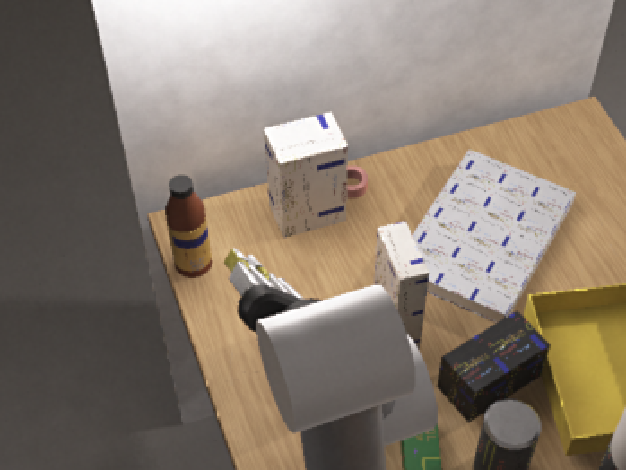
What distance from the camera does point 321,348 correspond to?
819mm

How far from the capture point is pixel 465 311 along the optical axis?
1480 mm

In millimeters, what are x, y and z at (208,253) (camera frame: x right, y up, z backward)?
(-142, -26, -1507)

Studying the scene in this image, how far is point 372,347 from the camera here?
2.706 feet

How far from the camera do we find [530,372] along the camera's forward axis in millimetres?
1379

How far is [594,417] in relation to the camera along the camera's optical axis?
1.371 metres

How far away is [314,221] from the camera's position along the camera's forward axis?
1.558 m

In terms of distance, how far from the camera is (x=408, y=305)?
135.3 cm

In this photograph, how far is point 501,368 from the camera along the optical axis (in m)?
1.335

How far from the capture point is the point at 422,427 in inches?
37.78
